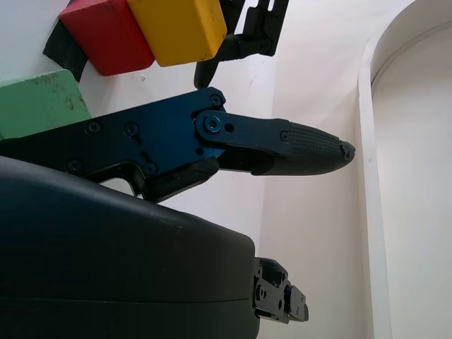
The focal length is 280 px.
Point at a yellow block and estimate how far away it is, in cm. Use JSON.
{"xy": [184, 31], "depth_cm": 17.8}
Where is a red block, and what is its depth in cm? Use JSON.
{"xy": [104, 27], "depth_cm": 18.0}
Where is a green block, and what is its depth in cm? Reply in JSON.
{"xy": [43, 102], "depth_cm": 12.3}
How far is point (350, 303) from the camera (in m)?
0.578
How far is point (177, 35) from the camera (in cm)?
18.0
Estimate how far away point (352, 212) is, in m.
0.642
